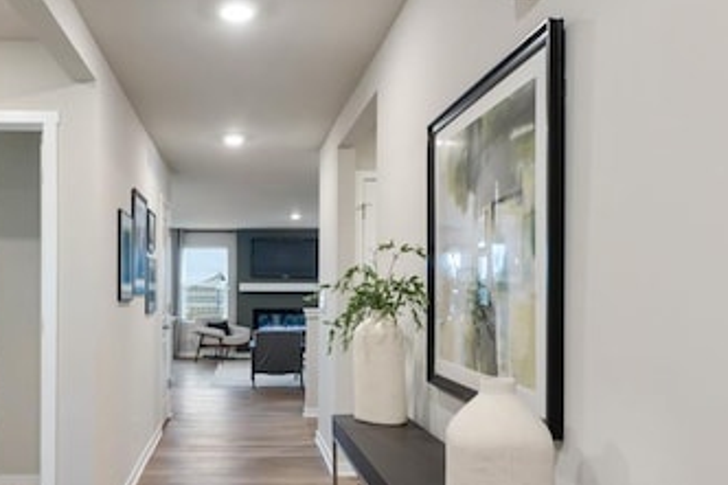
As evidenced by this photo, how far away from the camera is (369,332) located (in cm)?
231

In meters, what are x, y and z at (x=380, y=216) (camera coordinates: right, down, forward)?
(0.06, -0.12, 3.30)

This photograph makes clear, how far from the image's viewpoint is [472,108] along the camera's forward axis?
1.92 meters

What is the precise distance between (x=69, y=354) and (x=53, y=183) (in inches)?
32.5

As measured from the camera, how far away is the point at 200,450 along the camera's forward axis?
16.0 feet

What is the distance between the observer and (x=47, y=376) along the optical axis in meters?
2.88

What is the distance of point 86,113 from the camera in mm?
3046

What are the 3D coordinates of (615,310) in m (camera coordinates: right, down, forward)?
(0.44, 0.13, 1.27)

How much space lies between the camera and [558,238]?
56.7 inches

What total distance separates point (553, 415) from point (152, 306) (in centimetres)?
409

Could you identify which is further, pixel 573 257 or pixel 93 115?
pixel 93 115

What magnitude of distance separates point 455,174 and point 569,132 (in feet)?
2.08

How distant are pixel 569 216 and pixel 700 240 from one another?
1.22ft

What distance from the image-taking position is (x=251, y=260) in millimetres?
12418

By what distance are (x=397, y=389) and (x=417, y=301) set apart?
0.32 meters

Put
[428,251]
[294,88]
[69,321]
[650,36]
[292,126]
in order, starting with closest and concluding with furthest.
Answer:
[650,36], [428,251], [69,321], [294,88], [292,126]

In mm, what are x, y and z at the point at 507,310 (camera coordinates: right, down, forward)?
(331, 170, 1645)

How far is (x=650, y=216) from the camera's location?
119 centimetres

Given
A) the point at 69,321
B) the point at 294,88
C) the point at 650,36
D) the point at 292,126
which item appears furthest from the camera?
the point at 292,126

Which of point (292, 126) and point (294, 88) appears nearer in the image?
point (294, 88)

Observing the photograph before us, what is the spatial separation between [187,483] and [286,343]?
4503 millimetres

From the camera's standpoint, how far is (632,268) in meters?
1.22

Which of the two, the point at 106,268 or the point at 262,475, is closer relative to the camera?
the point at 106,268
